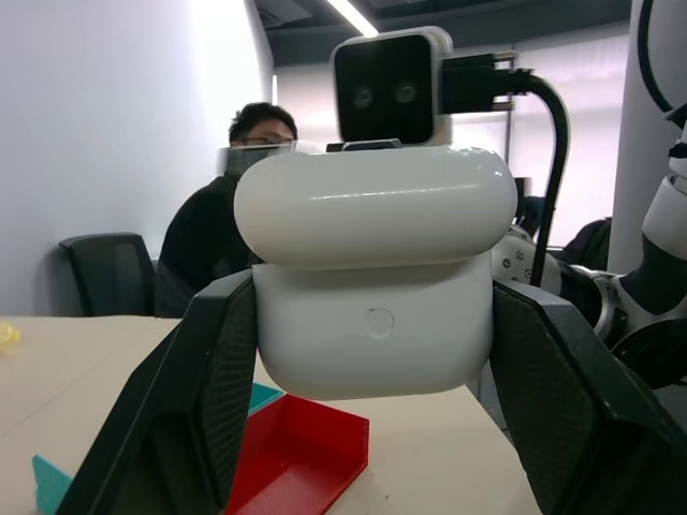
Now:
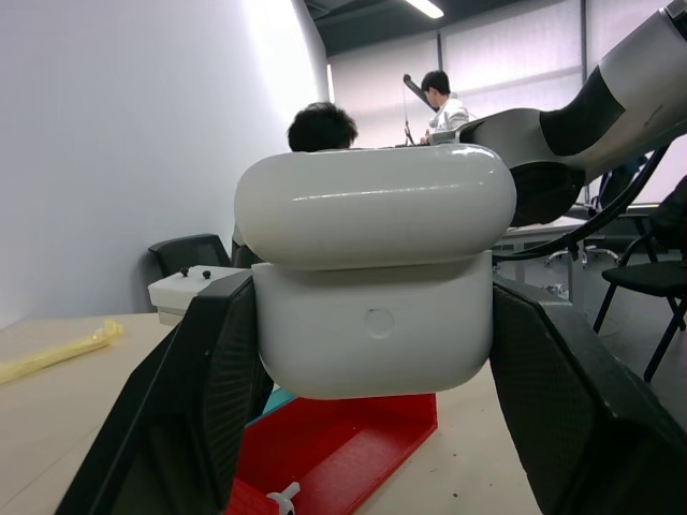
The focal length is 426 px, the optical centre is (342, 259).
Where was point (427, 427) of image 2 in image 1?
[357, 466]
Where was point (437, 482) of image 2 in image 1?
out of view
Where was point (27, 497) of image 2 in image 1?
out of view
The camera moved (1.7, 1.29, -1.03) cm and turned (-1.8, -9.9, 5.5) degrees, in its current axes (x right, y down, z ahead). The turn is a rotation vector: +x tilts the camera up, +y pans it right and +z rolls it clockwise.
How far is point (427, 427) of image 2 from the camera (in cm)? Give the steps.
Match in image 1: (357, 466)
Lens distortion: small
Corrected for the turn = (357, 466) rotated by (1.8, 9.9, -5.5) degrees = (451, 449)
Disparity in x = 451 − 427 = 24 px
Pixels from centre = 451 − 342 = 109 px
Depth = (focal length × move right − pixels from centre × move ahead) ÷ disparity = (426 × 1.7 − 109 × (-1.03)) ÷ 24 = (724.2 − (-112.27)) ÷ 24 = 836.47 ÷ 24 = 34.9 cm
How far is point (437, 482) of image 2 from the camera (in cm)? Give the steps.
Match in image 1: out of view, so can't triangulate
Estimated depth ≈ 29.0 cm
